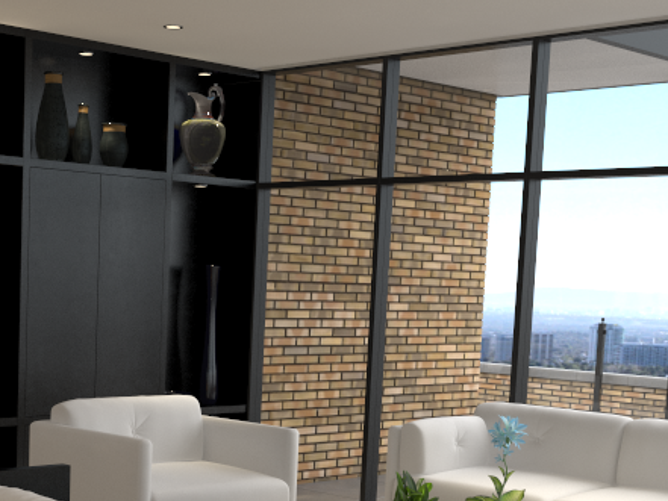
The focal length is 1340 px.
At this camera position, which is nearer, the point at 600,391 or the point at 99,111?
the point at 600,391

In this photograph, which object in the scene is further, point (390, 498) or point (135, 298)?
point (135, 298)

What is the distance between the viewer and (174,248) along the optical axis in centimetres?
854

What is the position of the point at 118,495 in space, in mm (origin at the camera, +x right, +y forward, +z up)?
(-921, 5650, -1051)

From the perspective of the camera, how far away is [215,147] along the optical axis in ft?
27.5

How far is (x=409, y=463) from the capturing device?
6.56 meters

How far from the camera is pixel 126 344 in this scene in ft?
25.6

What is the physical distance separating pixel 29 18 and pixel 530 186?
2.75 metres

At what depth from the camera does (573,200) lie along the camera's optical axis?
7.17 metres

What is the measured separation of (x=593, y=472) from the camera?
6548mm

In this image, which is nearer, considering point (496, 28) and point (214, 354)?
point (496, 28)

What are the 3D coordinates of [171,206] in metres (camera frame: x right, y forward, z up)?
(-1.02, 8.52, 0.28)

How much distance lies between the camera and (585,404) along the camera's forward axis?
7.04 meters

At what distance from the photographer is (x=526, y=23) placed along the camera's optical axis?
274 inches

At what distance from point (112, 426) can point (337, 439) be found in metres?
2.23

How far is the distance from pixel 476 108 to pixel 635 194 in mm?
1088

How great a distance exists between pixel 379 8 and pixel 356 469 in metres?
2.80

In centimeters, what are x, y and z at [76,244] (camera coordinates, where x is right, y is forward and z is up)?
(-145, 751, 4)

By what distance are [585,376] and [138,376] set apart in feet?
8.42

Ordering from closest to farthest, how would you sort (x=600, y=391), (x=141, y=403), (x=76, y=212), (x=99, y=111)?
(x=141, y=403) < (x=600, y=391) < (x=76, y=212) < (x=99, y=111)

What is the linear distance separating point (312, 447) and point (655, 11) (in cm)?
321

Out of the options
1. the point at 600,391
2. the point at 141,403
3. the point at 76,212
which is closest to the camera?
the point at 141,403

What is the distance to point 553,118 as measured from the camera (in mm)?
7276
